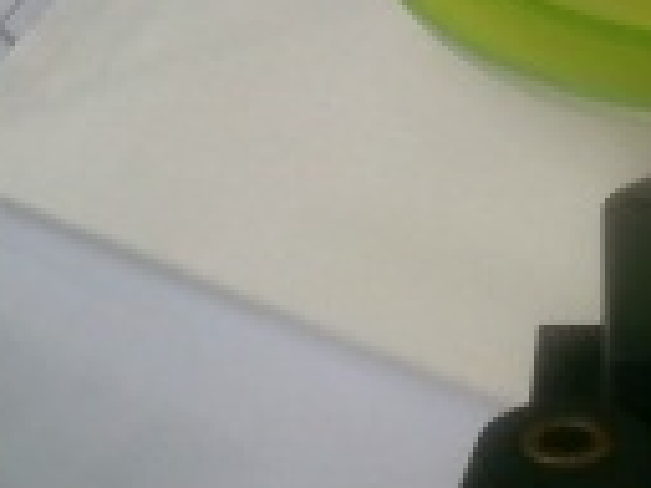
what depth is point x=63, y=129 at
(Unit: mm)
Maybe 227 millimeters.
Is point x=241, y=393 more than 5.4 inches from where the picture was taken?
Yes
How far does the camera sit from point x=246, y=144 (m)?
0.200 meters, roughly.
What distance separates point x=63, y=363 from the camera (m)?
I'd say 0.214 meters.
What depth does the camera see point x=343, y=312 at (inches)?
About 6.7 inches from the camera.
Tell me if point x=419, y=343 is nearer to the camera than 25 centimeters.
Yes
